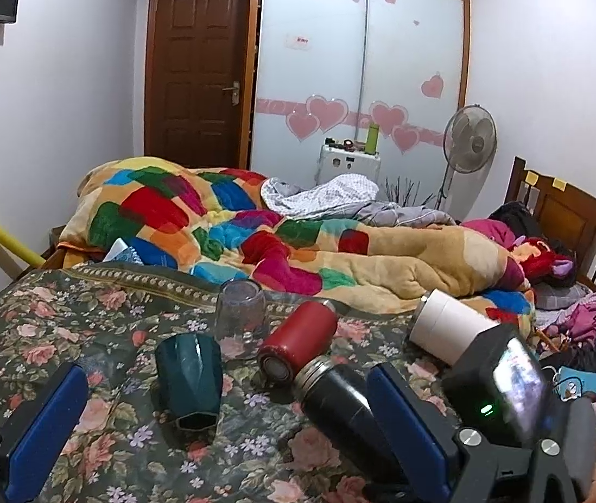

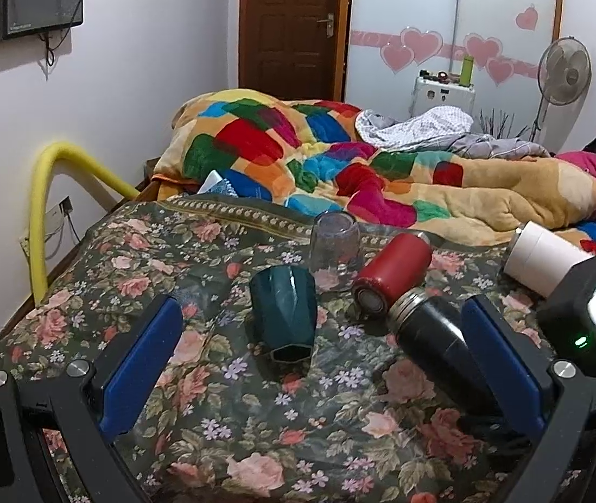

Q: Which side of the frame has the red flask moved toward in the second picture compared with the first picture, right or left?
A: Right.
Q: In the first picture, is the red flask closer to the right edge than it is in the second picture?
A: No.
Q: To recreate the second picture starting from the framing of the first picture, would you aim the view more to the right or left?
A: Left.
